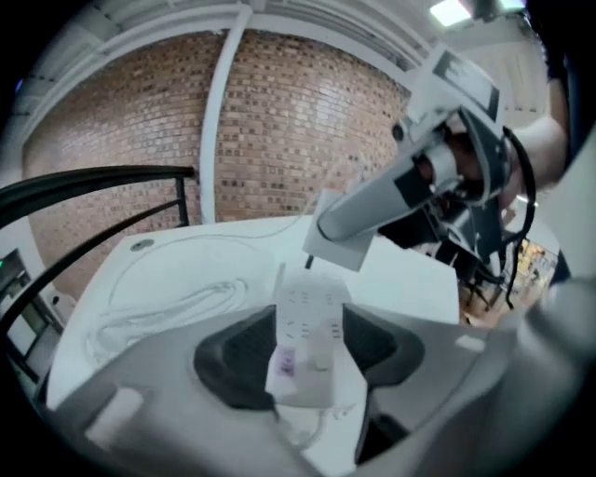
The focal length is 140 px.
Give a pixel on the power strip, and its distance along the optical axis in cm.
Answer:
[307,321], 12.4 cm

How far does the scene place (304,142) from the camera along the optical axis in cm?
102.1

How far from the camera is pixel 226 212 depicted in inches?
42.60

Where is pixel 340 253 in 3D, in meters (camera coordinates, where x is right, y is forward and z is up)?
(0.029, 0.107, -0.013)

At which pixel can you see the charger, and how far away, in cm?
(337, 243), 10.5 cm

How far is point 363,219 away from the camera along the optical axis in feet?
0.27

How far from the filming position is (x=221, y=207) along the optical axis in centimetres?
105.2

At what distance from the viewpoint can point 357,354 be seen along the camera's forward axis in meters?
0.07

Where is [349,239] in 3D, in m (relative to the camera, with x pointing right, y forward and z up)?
(0.036, 0.103, -0.002)

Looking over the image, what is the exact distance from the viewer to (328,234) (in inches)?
3.91

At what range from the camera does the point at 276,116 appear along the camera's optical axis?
884 mm

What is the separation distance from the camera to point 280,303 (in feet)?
0.47

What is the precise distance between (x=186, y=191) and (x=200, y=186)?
230mm

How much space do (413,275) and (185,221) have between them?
1266 mm

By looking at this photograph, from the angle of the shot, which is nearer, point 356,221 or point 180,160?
point 356,221

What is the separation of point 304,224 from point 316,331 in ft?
1.39

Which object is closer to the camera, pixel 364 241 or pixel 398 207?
pixel 398 207

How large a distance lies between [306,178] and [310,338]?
47.19 inches
